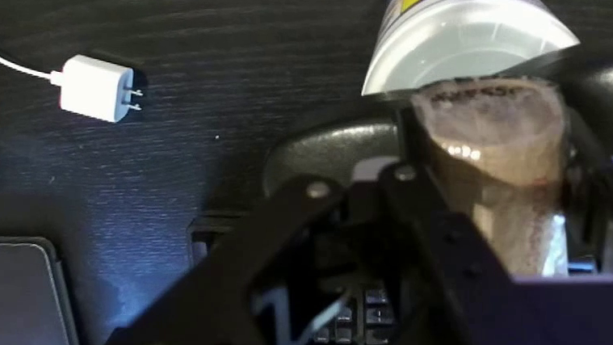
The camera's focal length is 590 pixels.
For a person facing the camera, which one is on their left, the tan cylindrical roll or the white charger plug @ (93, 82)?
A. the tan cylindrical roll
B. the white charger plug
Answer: A
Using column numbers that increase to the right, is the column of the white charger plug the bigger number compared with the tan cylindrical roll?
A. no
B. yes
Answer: A
